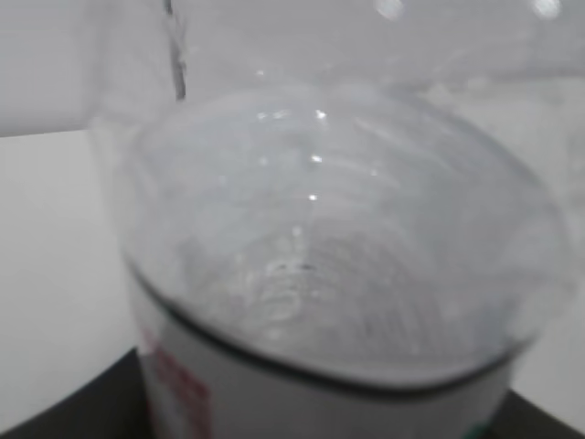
Operator: Determine whether the point at 56,220 is positioned at a distance of less than 20 centimetres from the camera. Write 1 for yes and 0 for no.
Robot: 0
Operator: Determine whether the point at 9,220 is positioned at a distance of less than 20 centimetres from the camera. Write 1 for yes and 0 for no.
Robot: 0
Operator: Determine whether the point at 31,373 is positioned at a distance of less than 30 centimetres from the camera. Write 1 for yes and 0 for no.
Robot: 1
Operator: Determine whether the point at 528,369 is positioned at a distance of less than 39 centimetres from the camera. Write 1 for yes and 0 for no.
Robot: 1
Operator: Determine whether the point at 100,340 is positioned at a distance of less than 12 centimetres from the camera. Write 1 for yes and 0 for no.
Robot: 0
Operator: Determine whether the point at 70,135 is positioned at a distance of less than 70 centimetres from the camera. Write 1 for yes and 0 for no.
Robot: 1
Operator: Give the depth of the point at 99,326 relative to the camera. Measure in cm.
Robot: Around 21.7 centimetres.
Operator: Using depth, how far is the point at 99,326 from the point at 56,220? Measure in cm.
Robot: Around 8.9 centimetres.
